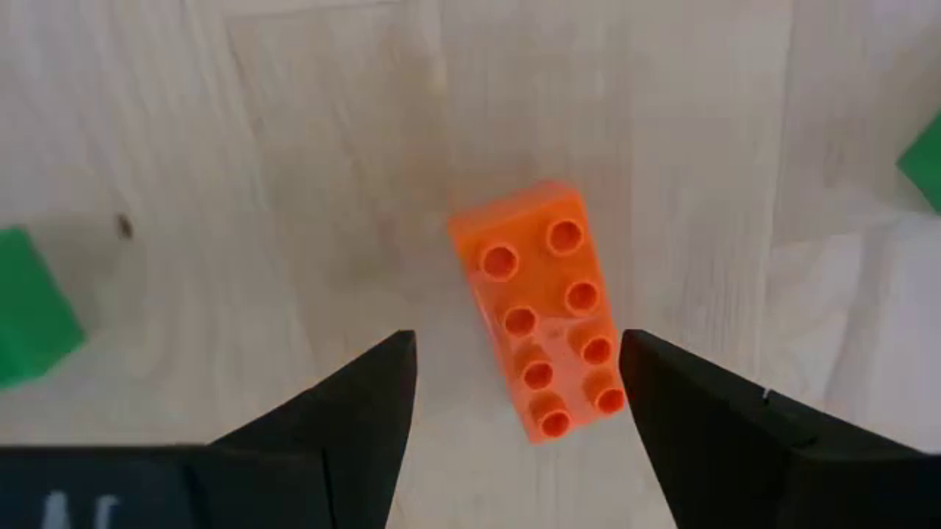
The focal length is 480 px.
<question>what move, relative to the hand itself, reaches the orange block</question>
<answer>0.007 m to the right, 0.002 m up and 0.005 m forward</answer>
